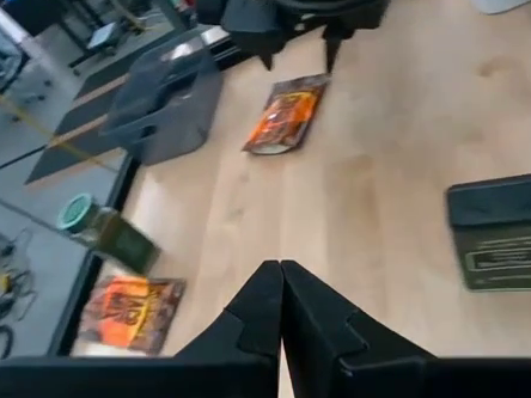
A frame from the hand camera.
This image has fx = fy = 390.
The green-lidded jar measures 5 cm across.
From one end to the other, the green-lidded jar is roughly 11 cm.
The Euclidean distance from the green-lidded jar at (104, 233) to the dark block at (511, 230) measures 35 cm.
